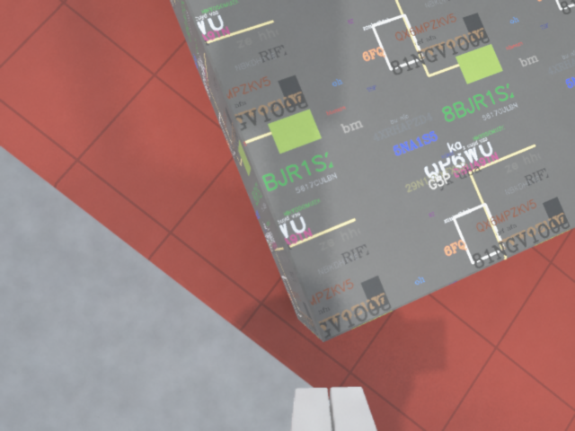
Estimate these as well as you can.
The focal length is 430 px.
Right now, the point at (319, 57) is 0.109 metres from the gripper tips.
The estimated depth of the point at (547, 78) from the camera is 0.149 metres.
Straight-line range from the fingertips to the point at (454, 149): 0.092 metres.
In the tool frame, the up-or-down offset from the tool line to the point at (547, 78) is 0.081 metres up.
